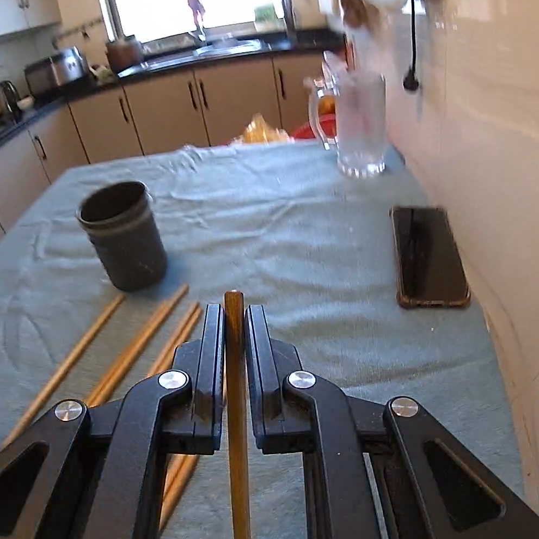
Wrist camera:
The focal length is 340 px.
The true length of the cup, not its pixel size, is 12.6 cm.
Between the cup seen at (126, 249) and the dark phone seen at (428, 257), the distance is 32.2 cm.
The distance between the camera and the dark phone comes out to 31.6 cm.
